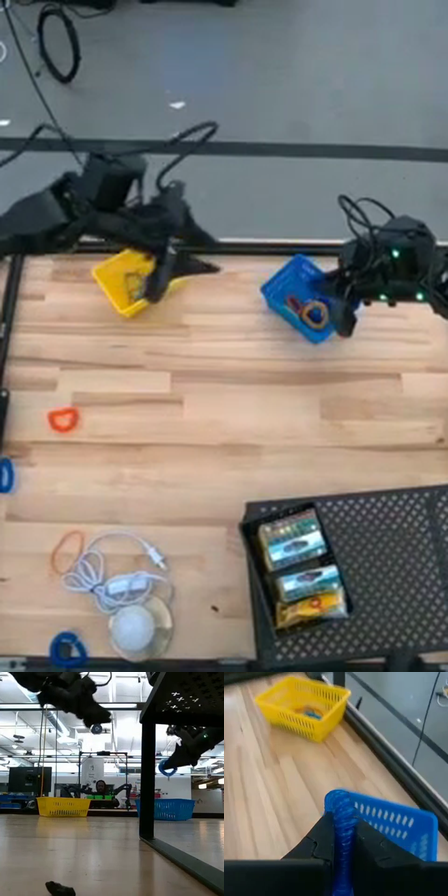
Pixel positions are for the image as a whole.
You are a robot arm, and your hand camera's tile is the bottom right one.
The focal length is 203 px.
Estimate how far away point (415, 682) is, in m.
2.20
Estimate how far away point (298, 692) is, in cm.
43.7
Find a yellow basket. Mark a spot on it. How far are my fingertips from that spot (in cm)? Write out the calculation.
Where the fingertips would meet: pixel (342, 819), depth ≈ 10.9 cm
Yellow basket: pixel (303, 704), depth ≈ 44.4 cm
Ahead = object depth - fingertip depth = 44.4 - 10.9 = 33.5 cm
Right of the fingertips ≈ -5.4 cm
Down from the fingertips ≈ -19.6 cm
Total distance = √(ahead² + right² + down²) = √(33.5² + (-5.4)² + (-19.6)²) = 39.2 cm
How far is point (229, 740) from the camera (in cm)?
39.1
